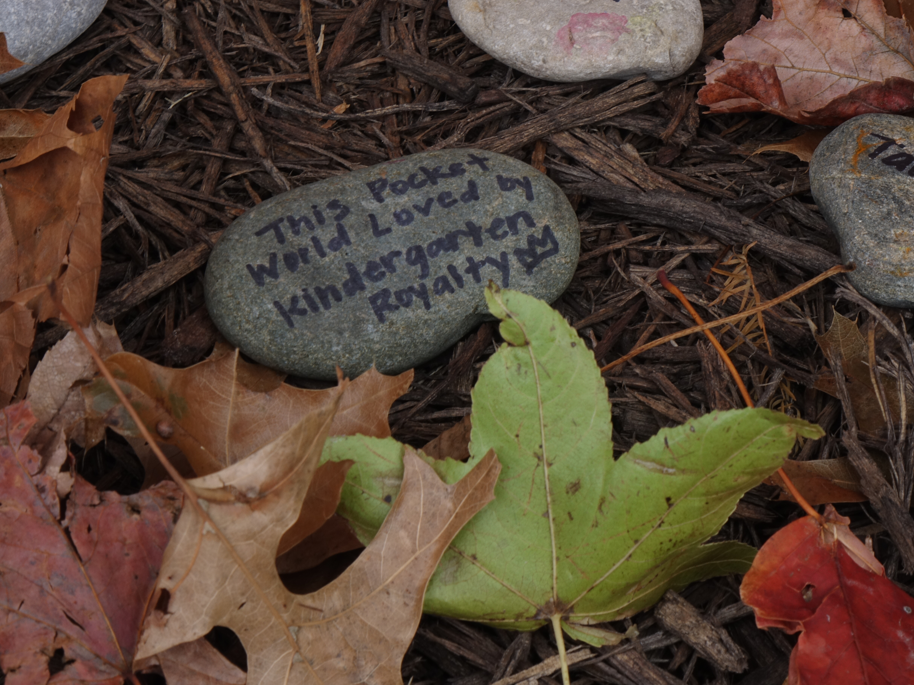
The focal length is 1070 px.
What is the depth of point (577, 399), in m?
0.26
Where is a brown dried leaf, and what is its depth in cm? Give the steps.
Position in the image: (233, 406)
Opposite edges: (87, 403), (403, 393)
Apparent span = √((403 - 87)² + (403 - 393)²) = 316 px
Actual span ≈ 8.3 cm
Distance = focal length · actual span / apparent span = 1070 · 8.3 / 316 = 28.1 cm
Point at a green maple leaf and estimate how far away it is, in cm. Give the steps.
Position in the image: (577, 487)
Opposite edges: (345, 487), (820, 434)
Apparent span = √((820 - 345)² + (487 - 434)²) = 478 px
Actual span ≈ 11.8 cm
Distance = focal length · actual span / apparent span = 1070 · 11.8 / 478 = 26.4 cm
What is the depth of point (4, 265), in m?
0.30
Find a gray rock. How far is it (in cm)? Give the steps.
Position in the image: (388, 261)
Opposite edges: (208, 308), (573, 212)
Apparent span = √((573 - 208)² + (308 - 212)²) = 377 px
Actual span ≈ 11.6 cm
Distance = focal length · actual span / apparent span = 1070 · 11.6 / 377 = 32.9 cm
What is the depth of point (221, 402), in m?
0.28
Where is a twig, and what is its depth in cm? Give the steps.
Position in the image: (730, 318)
Opposite edges: (600, 370), (852, 267)
Apparent span = √((852 - 600)² + (370 - 267)²) = 272 px
Actual span ≈ 8.0 cm
Distance = focal length · actual span / apparent span = 1070 · 8.0 / 272 = 31.5 cm
